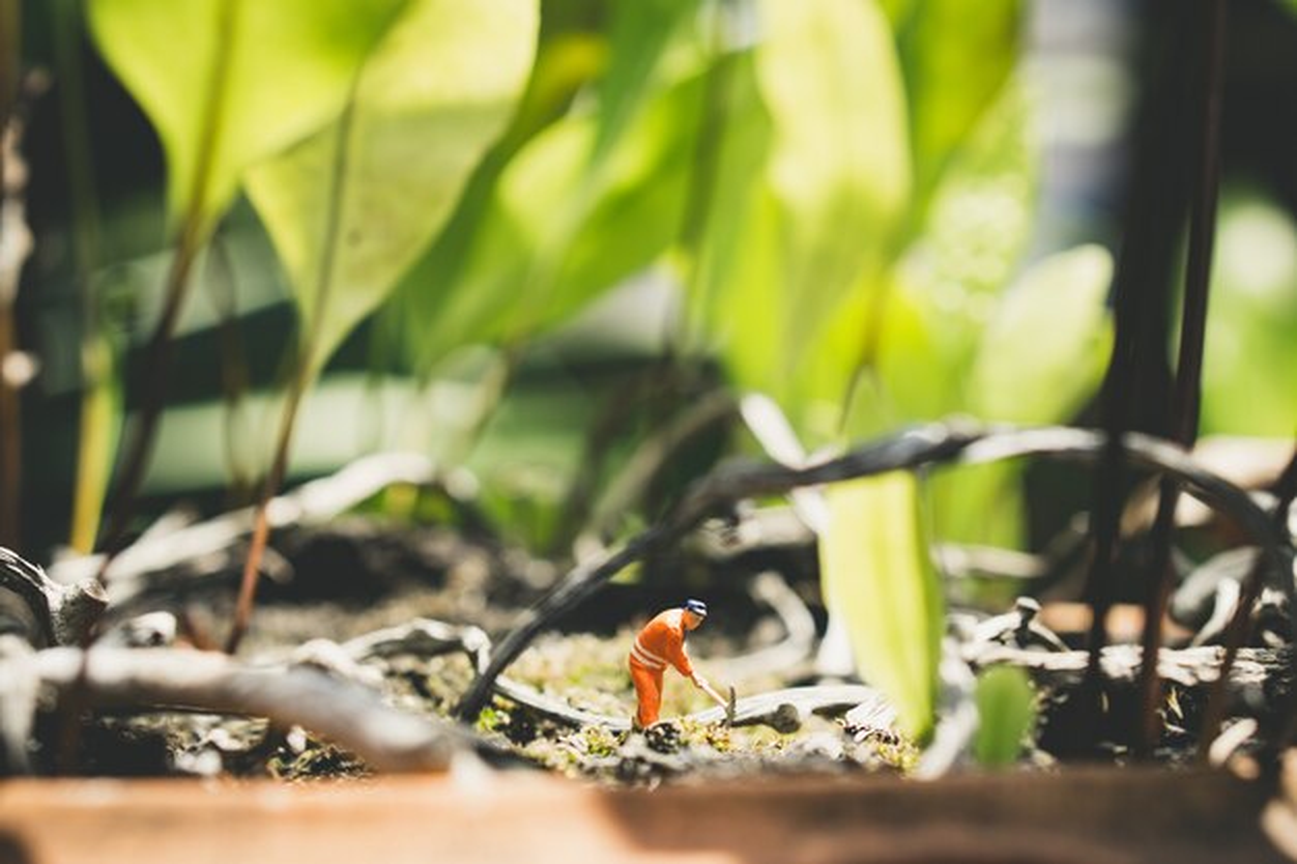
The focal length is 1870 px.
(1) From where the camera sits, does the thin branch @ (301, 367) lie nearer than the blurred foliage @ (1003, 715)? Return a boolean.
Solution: False
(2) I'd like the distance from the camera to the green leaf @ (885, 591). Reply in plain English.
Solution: The depth at the green leaf @ (885, 591) is 26.4 cm.
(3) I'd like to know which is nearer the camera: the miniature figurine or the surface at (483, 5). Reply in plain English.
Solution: Depth-wise, of the miniature figurine and the surface at (483, 5), the nearer is the miniature figurine.
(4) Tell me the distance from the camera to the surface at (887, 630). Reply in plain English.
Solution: The distance between the lens and the surface at (887, 630) is 26.1 cm.
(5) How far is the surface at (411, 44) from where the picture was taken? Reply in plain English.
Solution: The estimated depth of the surface at (411, 44) from the camera is 29.8 cm.
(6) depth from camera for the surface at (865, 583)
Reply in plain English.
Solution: The surface at (865, 583) appears at a camera distance of 26.6 cm.
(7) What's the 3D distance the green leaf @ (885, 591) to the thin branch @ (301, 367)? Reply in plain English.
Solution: A string stretched from the green leaf @ (885, 591) to the thin branch @ (301, 367) would measure 11.5 cm.
